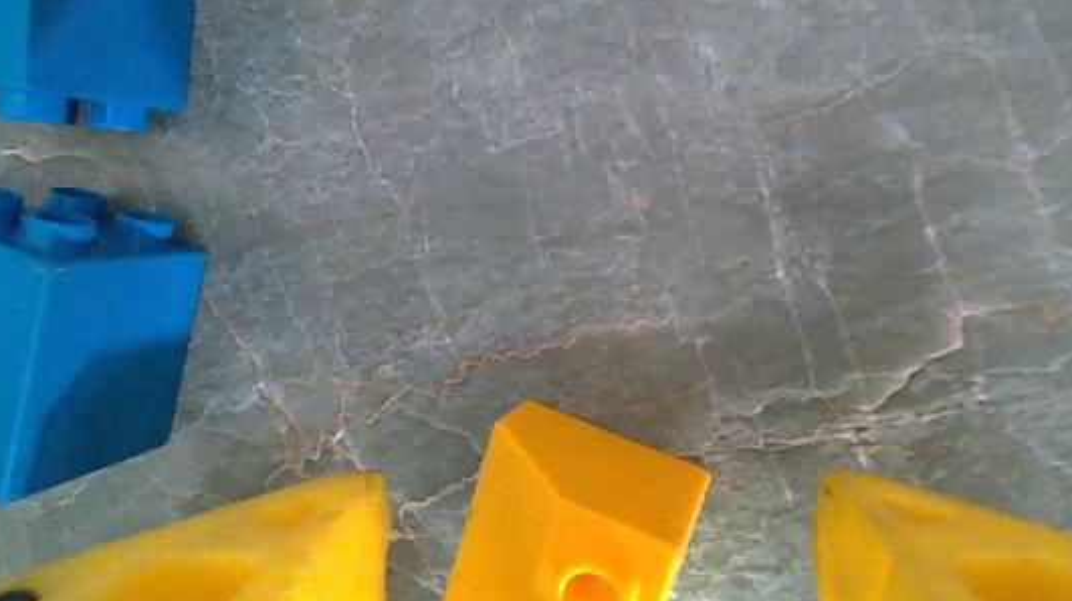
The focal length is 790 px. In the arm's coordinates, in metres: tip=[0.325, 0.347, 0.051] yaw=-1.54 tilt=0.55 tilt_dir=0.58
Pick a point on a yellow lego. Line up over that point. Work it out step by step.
Yellow lego: pixel (584, 513)
Where the gripper would land: (614, 496)
Offset right in the image ≈ -0.003 m
Offset up in the image ≈ -0.002 m
Image right, in the arm's axes = (cos(yaw), sin(yaw)) = (cos(-1.54), sin(-1.54)) = (0.031, -1.000)
Image up, in the arm's axes = (-sin(yaw), cos(yaw)) = (1.000, 0.031)
Move = offset right × image right + offset up × image up = -0.003 × (0.031, -1.000) + (-0.002) × (1.000, 0.031) = (-0.002, 0.003) m
Target = tip + move = (0.325, 0.347) + (-0.002, 0.003) = (0.323, 0.350) m
Distance to move = √((-0.002)² + 0.003²) = 0.004 m
Lined up before moving (within 0.02 m)? 0.004 < 0.02, so yes
